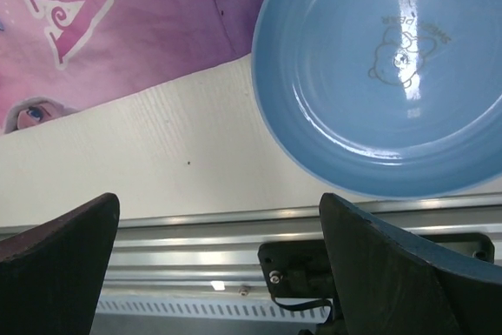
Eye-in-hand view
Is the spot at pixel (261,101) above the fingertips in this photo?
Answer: Yes.
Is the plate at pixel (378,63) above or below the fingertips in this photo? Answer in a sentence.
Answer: In the photo, the plate at pixel (378,63) is above the fingertips.
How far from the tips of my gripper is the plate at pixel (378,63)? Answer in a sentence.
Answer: Distance from the claw tips to the plate at pixel (378,63) is estimated at 157 mm.
